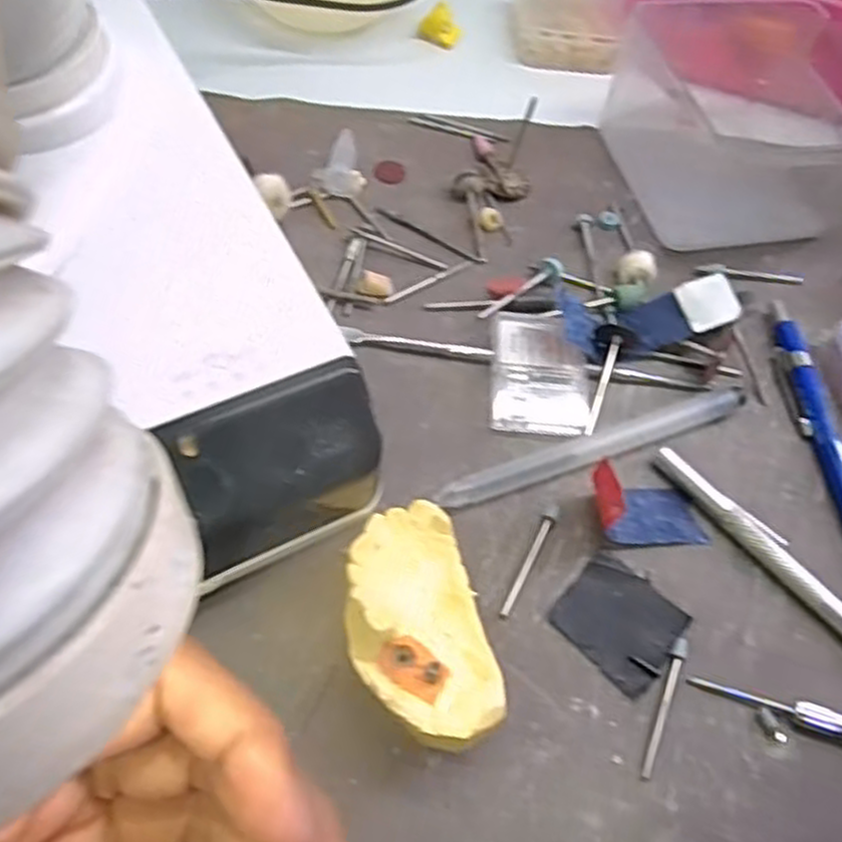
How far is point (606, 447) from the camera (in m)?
0.27
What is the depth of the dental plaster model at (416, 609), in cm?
22.2
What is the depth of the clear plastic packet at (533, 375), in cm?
28.7
